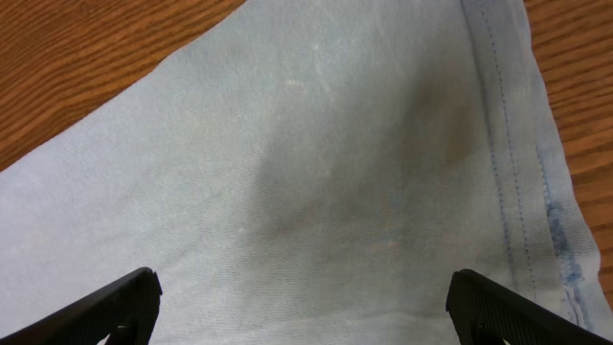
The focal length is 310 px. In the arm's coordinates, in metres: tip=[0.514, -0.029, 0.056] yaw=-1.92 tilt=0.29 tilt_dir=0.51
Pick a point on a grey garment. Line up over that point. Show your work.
Grey garment: at (322, 166)
Going straight down, the gripper lands at: (331, 215)
Offset right in the image ≈ -0.004 m
Offset up in the image ≈ 0.024 m
Image right, in the arm's axes = (cos(yaw), sin(yaw)) = (cos(-1.92), sin(-1.92)) = (-0.342, -0.940)
Image up, in the arm's axes = (-sin(yaw), cos(yaw)) = (0.940, -0.342)
Move = offset right * image right + offset up * image up = -0.004 * (-0.342, -0.940) + 0.024 * (0.940, -0.342) = (0.024, -0.004) m
Target = tip + move = (0.514, -0.029) + (0.024, -0.004) = (0.538, -0.033) m
Distance to move = sqrt(0.024^2 + (-0.004)^2) = 0.024 m
Lined up already (within 0.02 m)? 0.024 >= 0.02, so no
